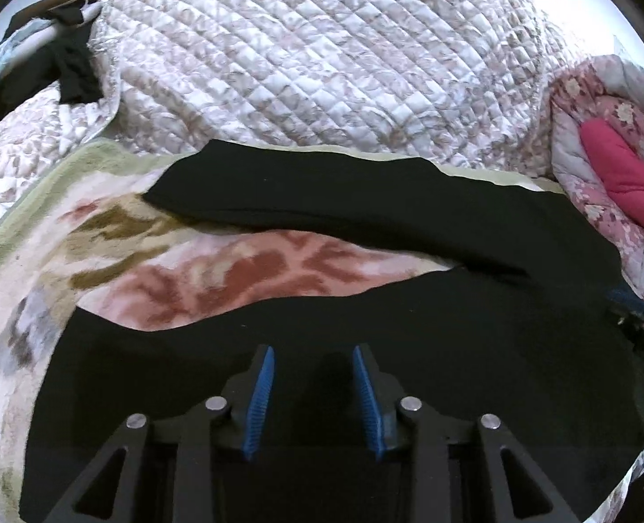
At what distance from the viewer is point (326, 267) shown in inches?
7.55

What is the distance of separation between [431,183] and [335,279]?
162 millimetres

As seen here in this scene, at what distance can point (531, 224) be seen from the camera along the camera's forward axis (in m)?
0.24

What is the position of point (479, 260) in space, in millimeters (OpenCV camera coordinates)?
(125, -2, 191)

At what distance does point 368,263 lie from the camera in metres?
0.21

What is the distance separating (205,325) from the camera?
14.6 centimetres

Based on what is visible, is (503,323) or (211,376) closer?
(211,376)

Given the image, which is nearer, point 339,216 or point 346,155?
point 339,216

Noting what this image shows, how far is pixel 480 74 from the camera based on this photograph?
1.026ft

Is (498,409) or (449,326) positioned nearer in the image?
(498,409)

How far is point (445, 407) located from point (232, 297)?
0.14m

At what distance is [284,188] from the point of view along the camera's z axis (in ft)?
0.79

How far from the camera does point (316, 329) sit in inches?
5.70

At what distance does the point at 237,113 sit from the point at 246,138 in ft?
0.14

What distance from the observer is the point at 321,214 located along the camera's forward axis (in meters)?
0.21

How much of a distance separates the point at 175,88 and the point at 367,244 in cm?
36.5

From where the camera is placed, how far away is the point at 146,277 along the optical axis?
176 mm

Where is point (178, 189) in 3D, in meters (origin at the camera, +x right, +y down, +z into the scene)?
(-0.133, -0.069, 0.223)

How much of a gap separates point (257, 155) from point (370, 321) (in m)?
0.24

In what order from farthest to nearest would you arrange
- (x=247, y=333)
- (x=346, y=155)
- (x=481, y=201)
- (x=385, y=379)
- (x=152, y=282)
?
(x=346, y=155), (x=481, y=201), (x=152, y=282), (x=247, y=333), (x=385, y=379)

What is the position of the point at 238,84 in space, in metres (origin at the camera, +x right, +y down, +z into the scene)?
(-0.121, -0.267, 0.331)

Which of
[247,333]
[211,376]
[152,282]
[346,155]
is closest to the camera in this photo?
[211,376]

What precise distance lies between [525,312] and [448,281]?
0.221 ft
